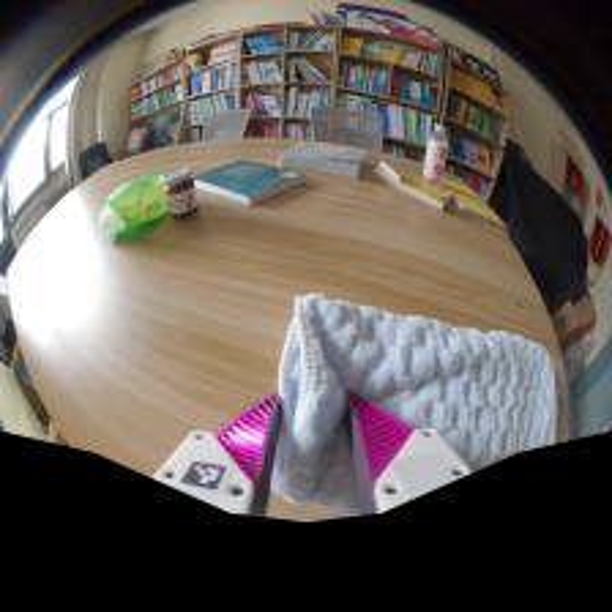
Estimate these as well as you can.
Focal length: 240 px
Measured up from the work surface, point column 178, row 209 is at 1.3 inches.
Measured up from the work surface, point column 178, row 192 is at 2.5 inches.
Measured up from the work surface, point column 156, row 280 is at 0.0 inches.
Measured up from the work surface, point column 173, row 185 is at 3.1 inches.
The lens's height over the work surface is 8.1 inches.
